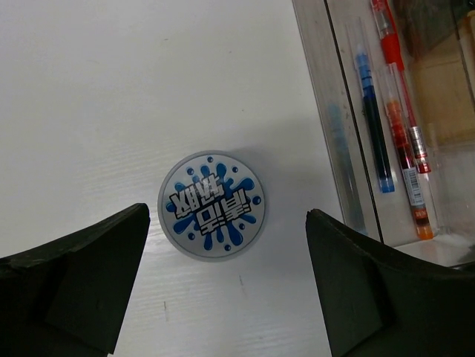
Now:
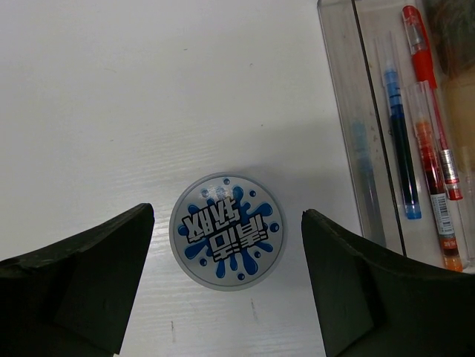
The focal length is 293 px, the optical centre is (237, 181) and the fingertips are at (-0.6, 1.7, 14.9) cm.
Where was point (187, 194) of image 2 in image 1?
[173, 172]
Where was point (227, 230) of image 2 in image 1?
[212, 205]
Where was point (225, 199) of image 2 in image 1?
[209, 176]
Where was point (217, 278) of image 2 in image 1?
[205, 250]
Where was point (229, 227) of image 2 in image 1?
[214, 202]
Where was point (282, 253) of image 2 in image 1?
[265, 224]
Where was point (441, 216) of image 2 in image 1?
[413, 189]
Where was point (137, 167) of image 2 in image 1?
[124, 155]
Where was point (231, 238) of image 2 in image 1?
[216, 212]
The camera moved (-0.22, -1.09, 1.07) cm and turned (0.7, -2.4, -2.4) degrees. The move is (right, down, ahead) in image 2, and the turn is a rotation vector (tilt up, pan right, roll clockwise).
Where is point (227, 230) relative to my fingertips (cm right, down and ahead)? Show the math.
Same point in image 1: (212, 205)
Lens distortion: small
With the camera's turn undone = (212, 205) rotated by (-0.7, 2.4, 2.4) degrees = (223, 208)
Shift in y = 208 - 230 = -22 px
Pixels from centre = 208 - 181 = 27 px
Depth = (focal length × move down - pixels from centre × move ahead) / shift = (293 × (-1.09) - 27 × 1.07) / (-22) = (-319.37 - 28.89) / (-22) = -348.26 / (-22) = 15.8 cm
Right of the camera = (x - centre x) × depth / focal length = (227 - 237) × 15.8 / 293 = -0.5 cm
Down from the camera = (y - centre y) × depth / focal length = (230 - 181) × 15.8 / 293 = 2.6 cm
From the fingertips = (right, down, depth) - fingertips = (-0.5, 2.6, 15.8) - (-0.6, 1.7, 14.9) = (0.1, 0.9, 0.9) cm
Between the fingers? maybe
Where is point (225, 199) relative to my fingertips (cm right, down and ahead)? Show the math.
Same point in image 1: (209, 176)
Lens distortion: small
With the camera's turn undone = (209, 176) rotated by (-0.7, 2.4, 2.4) degrees = (222, 179)
Shift in y = 179 - 199 = -20 px
Pixels from centre = 179 - 181 = -2 px
Depth = (focal length × move down - pixels from centre × move ahead) / shift = (293 × (-1.09) - (-2) × 1.07) / (-20) = (-319.37 - (-2.14)) / (-20) = -317.23 / (-20) = 15.9 cm
Right of the camera = (x - centre x) × depth / focal length = (225 - 237) × 15.9 / 293 = -0.7 cm
Down from the camera = (y - centre y) × depth / focal length = (199 - 181) × 15.9 / 293 = 1.0 cm
From the fingertips = (right, down, depth) - fingertips = (-0.7, 1.0, 15.9) - (-0.6, 1.7, 14.9) = (-0.1, -0.7, 1.0) cm
Between the fingers? maybe
